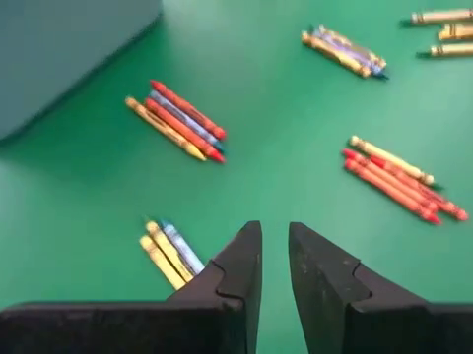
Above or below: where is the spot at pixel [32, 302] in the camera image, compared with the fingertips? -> Below.
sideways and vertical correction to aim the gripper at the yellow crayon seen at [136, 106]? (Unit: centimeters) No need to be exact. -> 11 centimetres to the left, then 2 centimetres up.
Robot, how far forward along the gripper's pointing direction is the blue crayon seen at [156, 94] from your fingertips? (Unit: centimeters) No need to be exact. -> Approx. 21 centimetres.
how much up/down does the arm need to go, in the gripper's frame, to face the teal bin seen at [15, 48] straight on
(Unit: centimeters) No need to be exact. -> 7 centimetres up.
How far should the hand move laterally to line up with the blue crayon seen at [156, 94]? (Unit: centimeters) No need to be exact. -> 10 centimetres to the left.
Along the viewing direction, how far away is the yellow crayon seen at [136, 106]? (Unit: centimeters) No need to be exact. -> Approx. 29 centimetres.
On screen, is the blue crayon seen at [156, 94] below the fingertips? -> No.
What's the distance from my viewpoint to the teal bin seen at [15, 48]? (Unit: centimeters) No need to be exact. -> Approx. 22 centimetres.
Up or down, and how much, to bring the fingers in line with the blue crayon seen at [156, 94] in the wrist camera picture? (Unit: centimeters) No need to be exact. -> 3 centimetres up.
